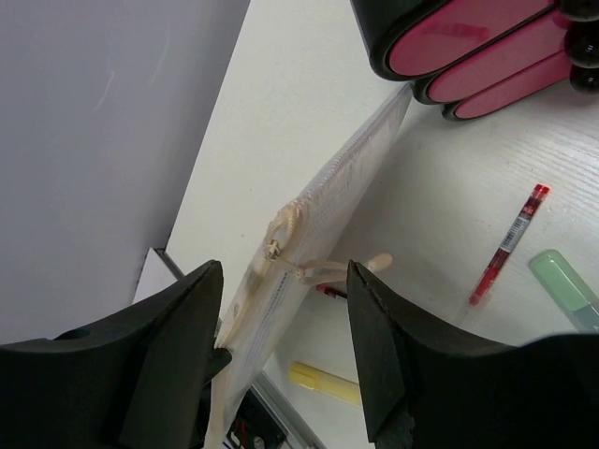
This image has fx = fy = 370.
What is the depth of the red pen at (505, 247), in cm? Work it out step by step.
Real span ≈ 11.5 cm
Endpoints: (471, 305), (544, 185)
Apparent span = sqrt((544 - 471)^2 + (305 - 185)^2) = 140 px
Distance = focal length * real span / apparent span = 370 * 11.5 / 140 = 30.4 cm
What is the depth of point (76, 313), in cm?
64.0
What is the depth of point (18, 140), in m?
0.446
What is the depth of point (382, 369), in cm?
9.1
